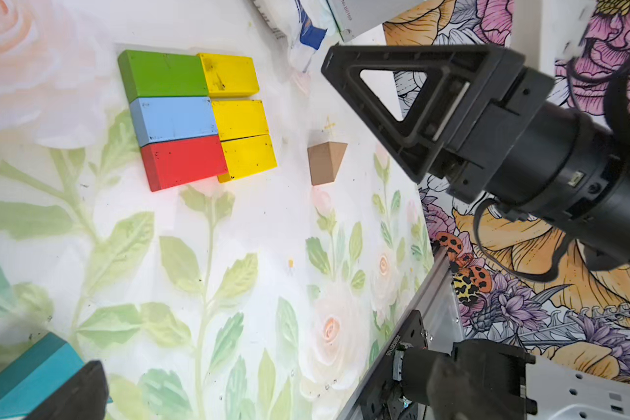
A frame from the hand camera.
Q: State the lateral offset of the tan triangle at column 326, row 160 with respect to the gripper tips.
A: Right: 58 millimeters.
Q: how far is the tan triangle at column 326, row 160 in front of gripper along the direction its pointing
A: 271 millimeters.
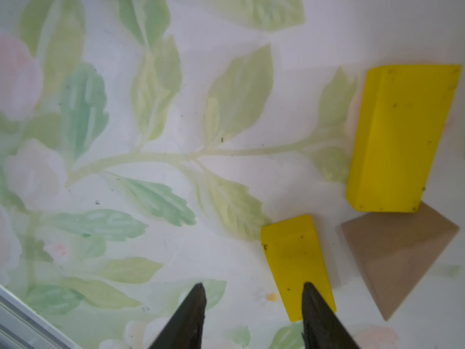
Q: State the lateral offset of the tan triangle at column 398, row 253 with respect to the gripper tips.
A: Right: 66 millimeters.
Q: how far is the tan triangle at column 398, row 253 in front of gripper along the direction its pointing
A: 6 millimeters.
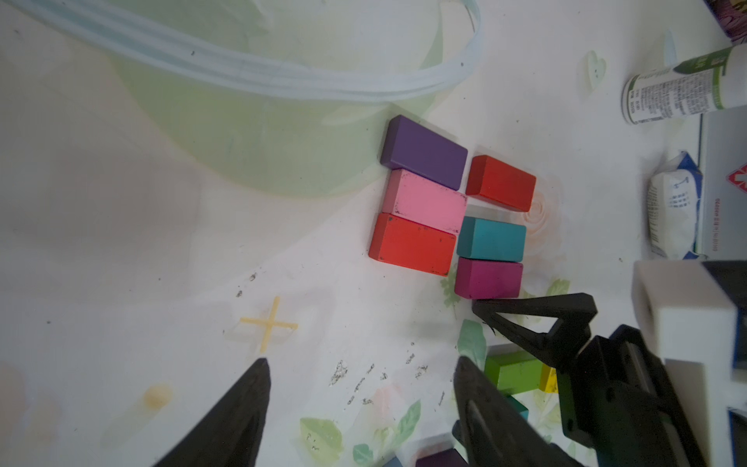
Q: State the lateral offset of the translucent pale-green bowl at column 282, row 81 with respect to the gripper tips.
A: Left: 47 millimeters.
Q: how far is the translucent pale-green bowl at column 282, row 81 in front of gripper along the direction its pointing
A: 105 millimeters.
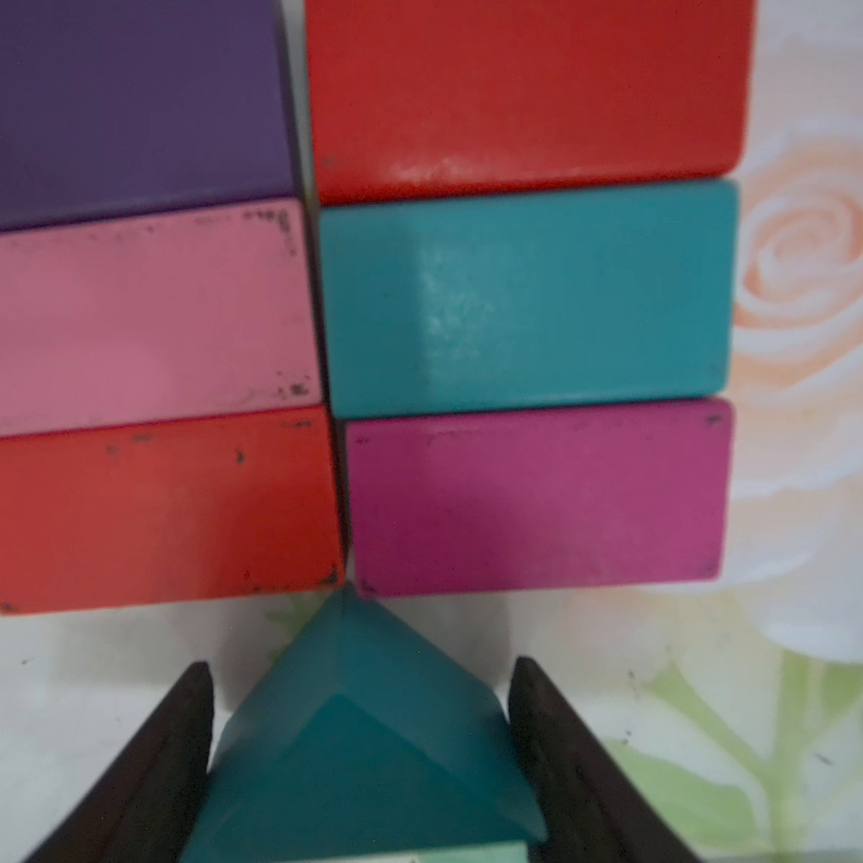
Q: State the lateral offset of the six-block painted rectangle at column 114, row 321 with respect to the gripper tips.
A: Left: 40 millimeters.
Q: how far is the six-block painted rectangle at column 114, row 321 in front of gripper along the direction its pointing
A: 13 millimeters.
